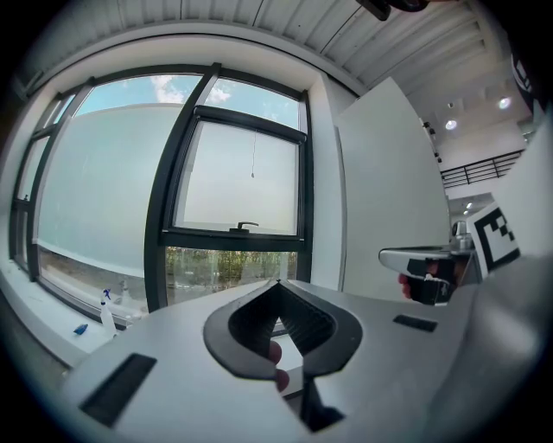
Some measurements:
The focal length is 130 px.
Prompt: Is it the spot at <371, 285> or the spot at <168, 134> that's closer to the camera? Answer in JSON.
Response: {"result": "spot at <371, 285>"}

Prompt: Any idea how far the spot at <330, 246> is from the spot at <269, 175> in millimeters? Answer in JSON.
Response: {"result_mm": 627}

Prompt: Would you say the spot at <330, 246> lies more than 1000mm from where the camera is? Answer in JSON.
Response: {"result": false}

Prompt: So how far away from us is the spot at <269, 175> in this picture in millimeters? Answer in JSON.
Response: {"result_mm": 908}

